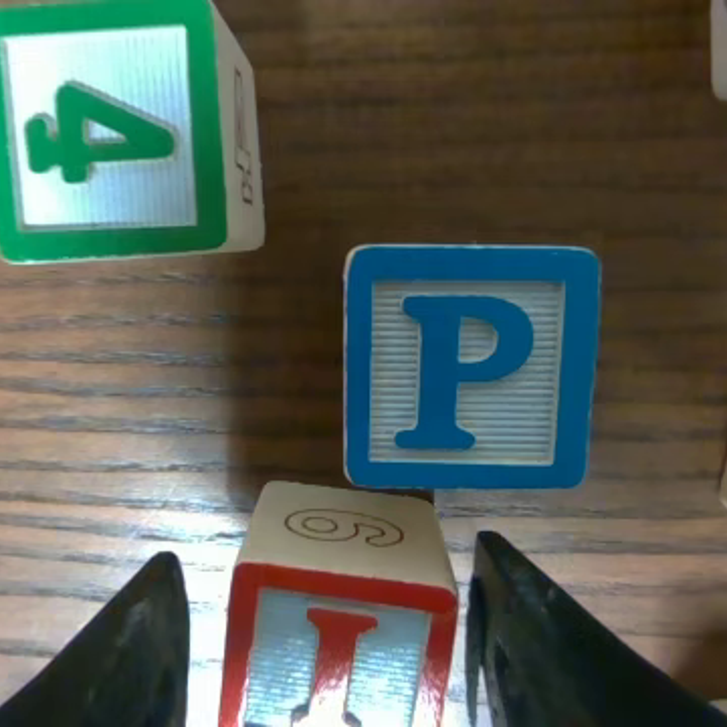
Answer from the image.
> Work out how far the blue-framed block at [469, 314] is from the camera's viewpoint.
3.1 in
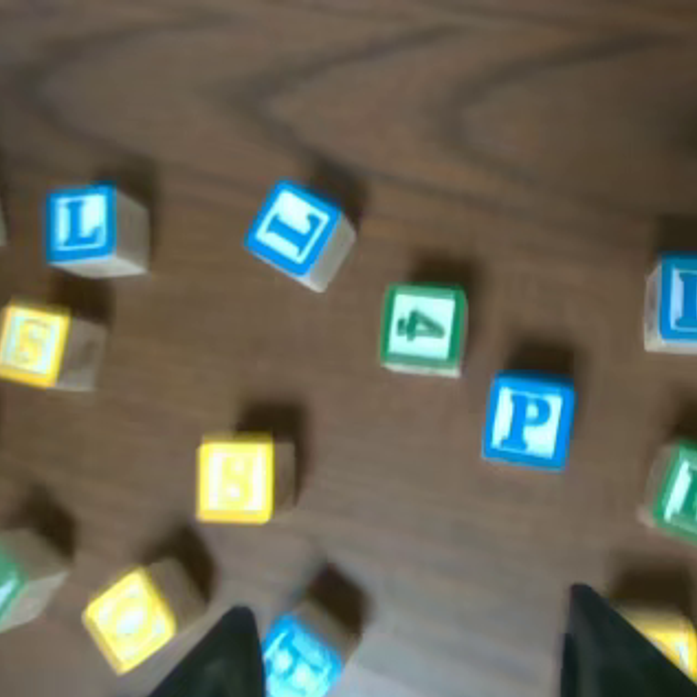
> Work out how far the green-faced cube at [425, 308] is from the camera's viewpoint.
10.6 in
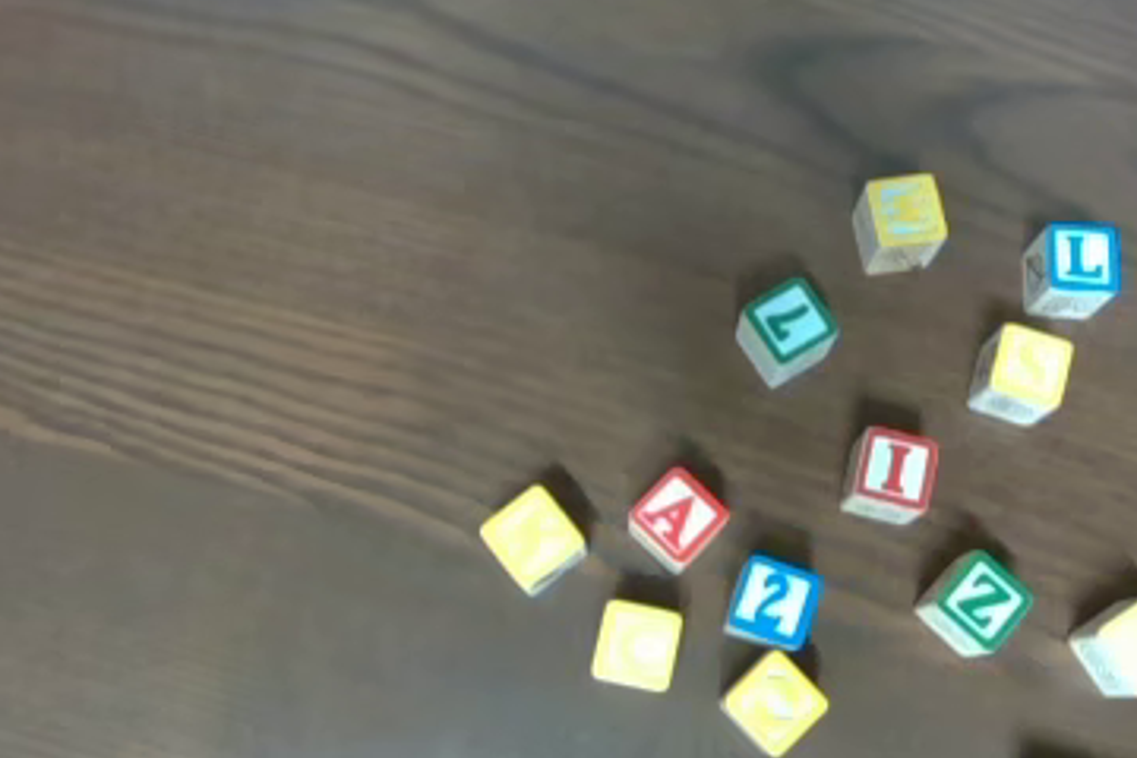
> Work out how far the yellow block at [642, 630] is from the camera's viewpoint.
15.5 in
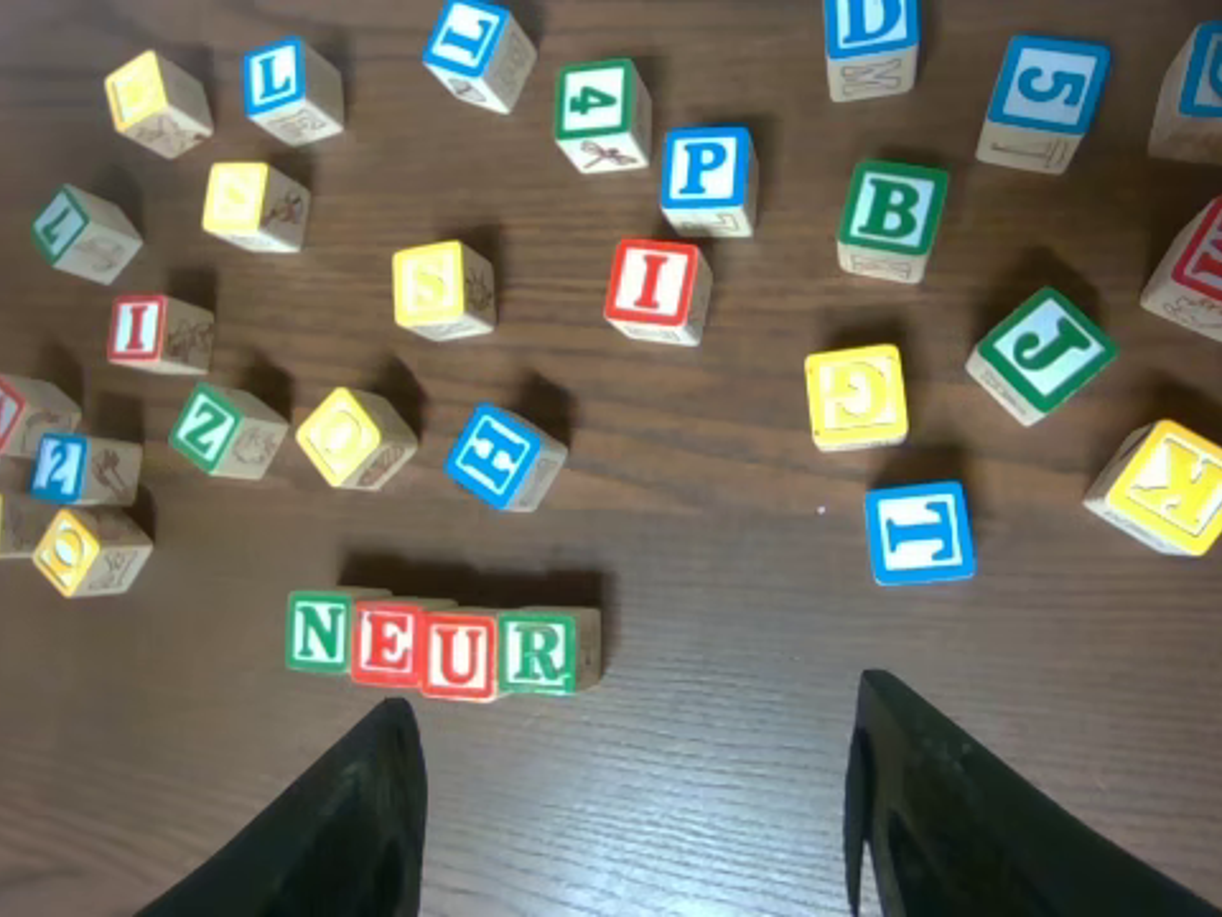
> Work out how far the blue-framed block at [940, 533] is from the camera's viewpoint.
10.2 in
